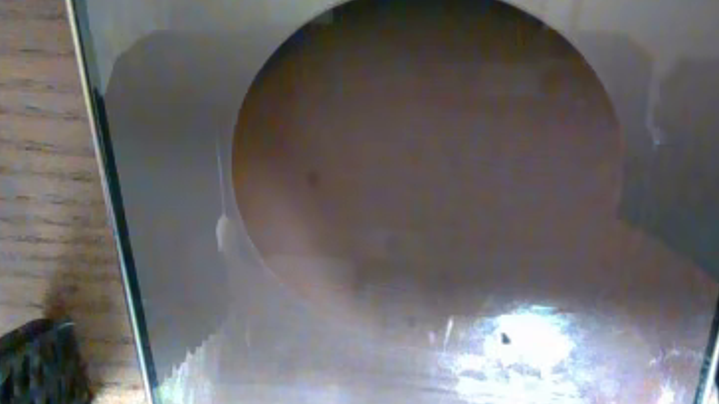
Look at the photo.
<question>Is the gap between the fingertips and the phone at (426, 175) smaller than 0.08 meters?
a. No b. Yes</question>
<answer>b</answer>
